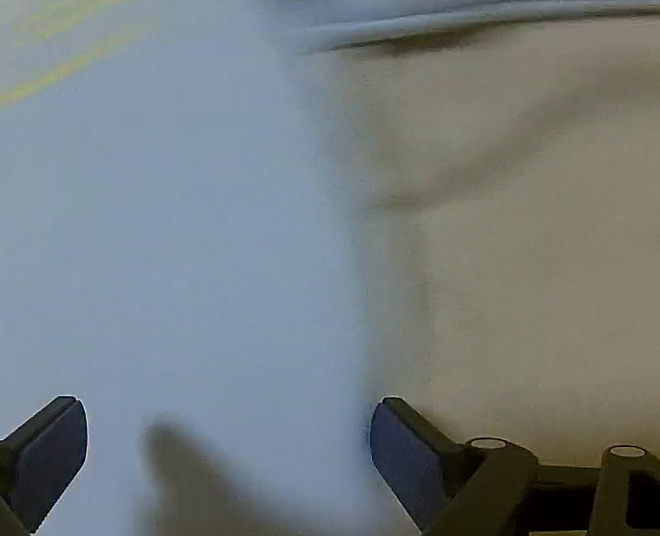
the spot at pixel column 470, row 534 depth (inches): 3
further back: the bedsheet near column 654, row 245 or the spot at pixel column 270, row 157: spot at pixel column 270, row 157
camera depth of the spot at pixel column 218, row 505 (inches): 6
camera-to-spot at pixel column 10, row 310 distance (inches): 7
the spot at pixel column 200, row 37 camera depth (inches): 7
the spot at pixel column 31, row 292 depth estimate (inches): 7
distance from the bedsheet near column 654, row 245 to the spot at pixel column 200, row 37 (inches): 6
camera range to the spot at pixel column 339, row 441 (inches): 6
